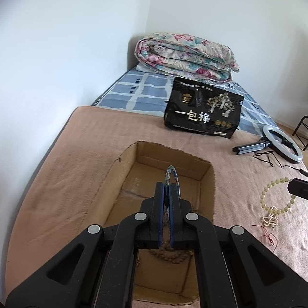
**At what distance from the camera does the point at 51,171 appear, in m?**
approx. 0.280 m

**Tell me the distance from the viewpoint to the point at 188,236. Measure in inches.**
approx. 2.7 in

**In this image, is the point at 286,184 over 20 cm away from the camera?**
yes

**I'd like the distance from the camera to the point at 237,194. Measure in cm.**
approx. 30.4 cm

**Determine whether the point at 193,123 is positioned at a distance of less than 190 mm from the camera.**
no

